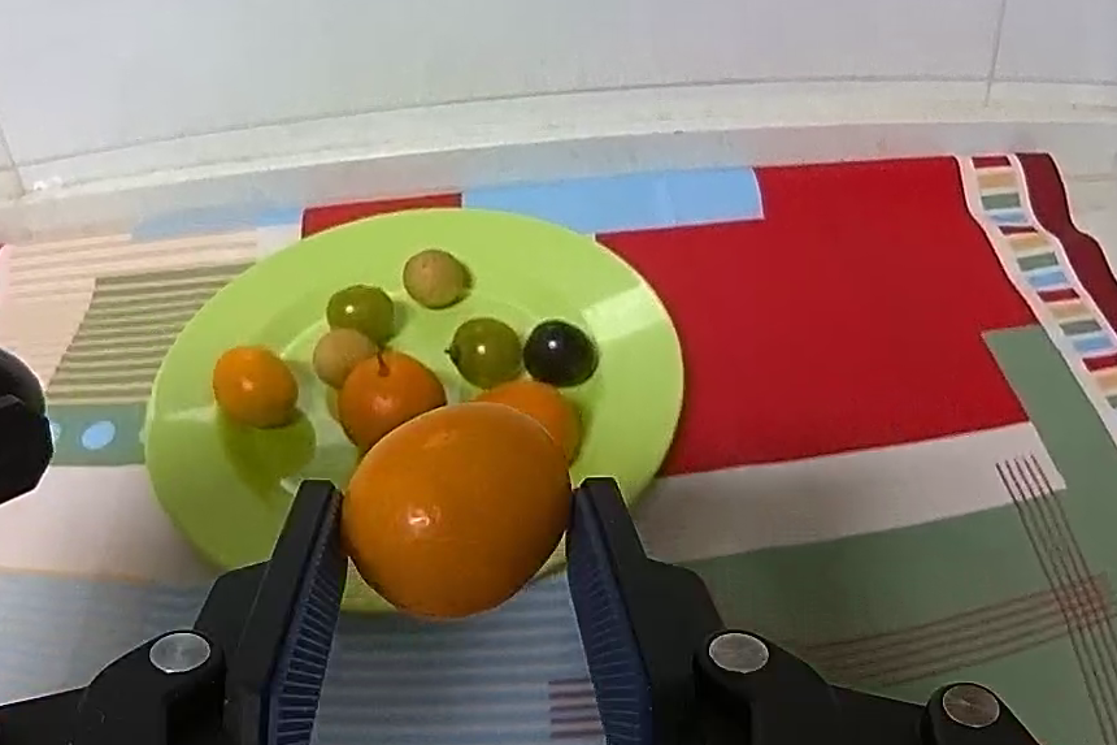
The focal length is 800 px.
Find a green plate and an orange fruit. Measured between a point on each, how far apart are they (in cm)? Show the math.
Green plate: at (224, 480), depth: about 28.8 cm
Orange fruit: at (455, 509), depth: about 10.6 cm
Difference across the image: about 9.8 cm
Depth difference = 28.8 - 10.6 = 18.2 cm
Distance = sqrt(difference across the image^2 + depth difference^2) = sqrt(9.8^2 + 18.2^2) = 20.7 cm
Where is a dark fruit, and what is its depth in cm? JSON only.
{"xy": [556, 351], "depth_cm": 30.2}
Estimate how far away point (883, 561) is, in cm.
23.5
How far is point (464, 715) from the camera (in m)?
0.219
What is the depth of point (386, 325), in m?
0.340
